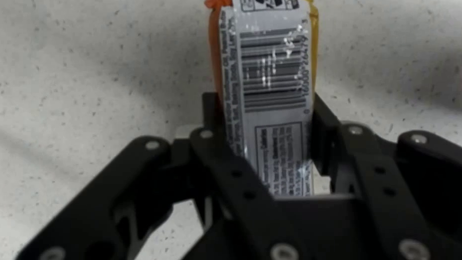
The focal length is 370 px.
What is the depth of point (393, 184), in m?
0.093
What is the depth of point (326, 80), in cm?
19.1
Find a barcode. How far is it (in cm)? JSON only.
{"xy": [275, 58], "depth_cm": 14.2}
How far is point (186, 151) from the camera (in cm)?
12.6
